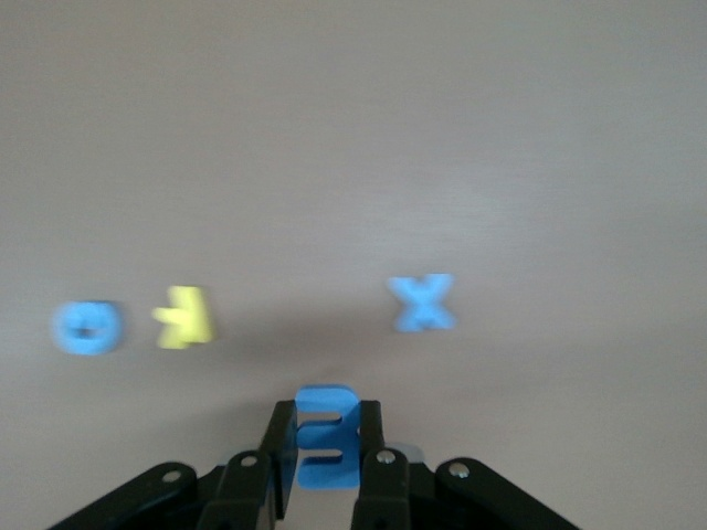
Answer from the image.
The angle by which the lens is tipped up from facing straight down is 3°.
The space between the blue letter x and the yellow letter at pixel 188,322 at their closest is 10.1 cm.
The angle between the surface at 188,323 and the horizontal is 0°.
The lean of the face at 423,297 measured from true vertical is 89°.
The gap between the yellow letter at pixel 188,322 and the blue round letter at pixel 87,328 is 1.8 cm.
